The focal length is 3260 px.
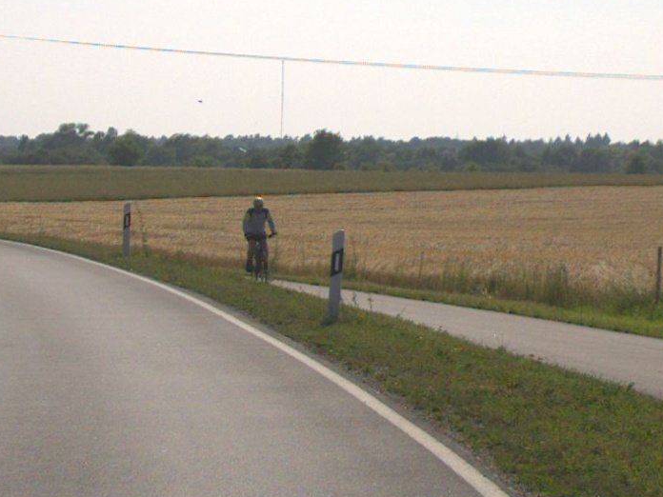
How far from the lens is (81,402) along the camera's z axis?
2136cm

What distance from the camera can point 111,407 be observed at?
20941 millimetres

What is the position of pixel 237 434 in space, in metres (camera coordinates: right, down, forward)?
(-0.55, 1.07, 18.91)

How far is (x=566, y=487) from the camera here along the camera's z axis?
52.1 feet

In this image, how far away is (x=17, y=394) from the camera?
22.4 metres

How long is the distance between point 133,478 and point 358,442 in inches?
105

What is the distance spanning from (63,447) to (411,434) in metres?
2.15

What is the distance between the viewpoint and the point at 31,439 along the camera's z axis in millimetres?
18577

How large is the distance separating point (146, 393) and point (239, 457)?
4.91 m

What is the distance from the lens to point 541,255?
6112 centimetres

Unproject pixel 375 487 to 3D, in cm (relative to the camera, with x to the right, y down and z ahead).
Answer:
(21, 115, 1581)

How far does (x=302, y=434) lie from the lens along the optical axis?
19.0 meters

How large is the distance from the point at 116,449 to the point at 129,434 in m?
1.04

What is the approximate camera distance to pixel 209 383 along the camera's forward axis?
23651mm

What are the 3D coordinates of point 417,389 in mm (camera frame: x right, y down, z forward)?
(612, 1002, 23221)

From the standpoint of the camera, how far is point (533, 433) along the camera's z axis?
1921 cm
